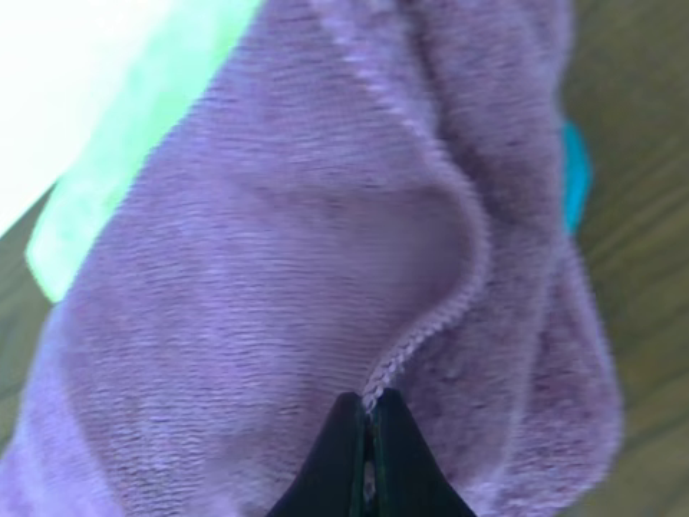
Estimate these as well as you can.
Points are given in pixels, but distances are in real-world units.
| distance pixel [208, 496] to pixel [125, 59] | 25.0 cm |
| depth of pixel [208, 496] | 13.0 cm |
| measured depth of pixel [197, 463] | 13.2 cm |
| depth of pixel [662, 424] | 12.9 cm |
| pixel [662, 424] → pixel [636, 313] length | 3.2 cm |
